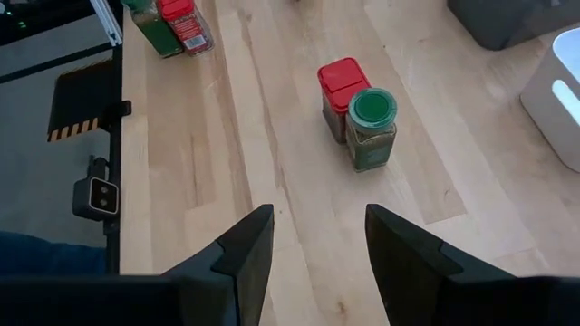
In the left-right direction, the green-lidded jar seen at (372, 127) is displaced from the claw by 6.2 centimeters right.
In my own camera frame, to point at the grey bin seen at (502, 23) I have to go up.
In the left-right direction, the grey bin seen at (502, 23) is displaced from the claw by 25.1 centimeters right.
The fingertips would draw level with the grey bin seen at (502, 23) after a forward move of 30.4 centimeters.
